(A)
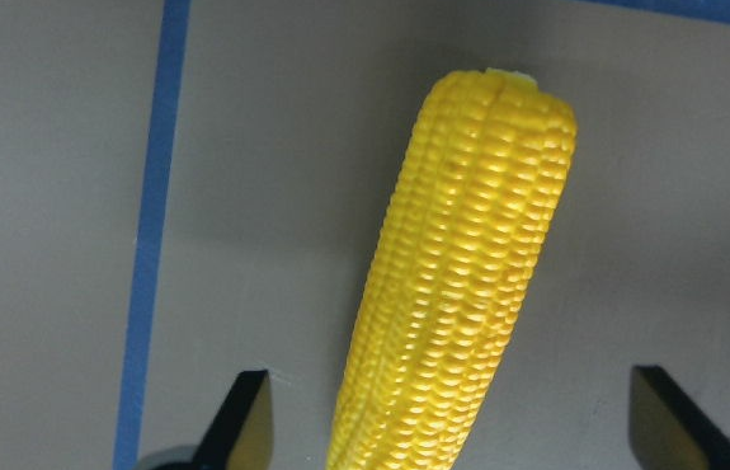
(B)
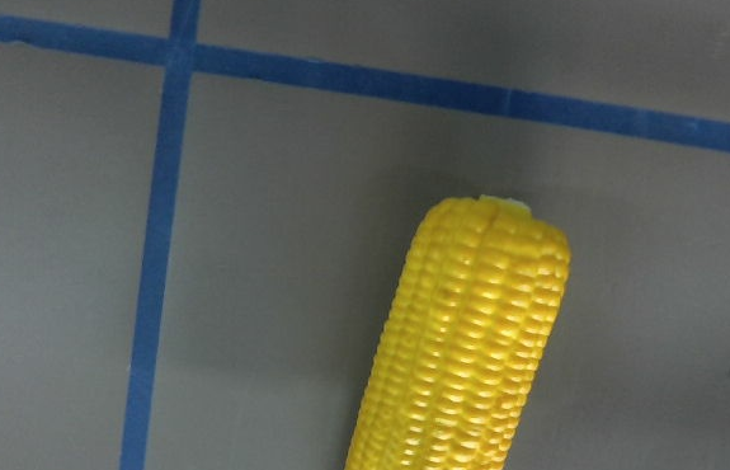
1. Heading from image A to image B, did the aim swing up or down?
up
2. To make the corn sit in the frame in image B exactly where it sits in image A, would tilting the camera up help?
no
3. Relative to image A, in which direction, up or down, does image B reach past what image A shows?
up
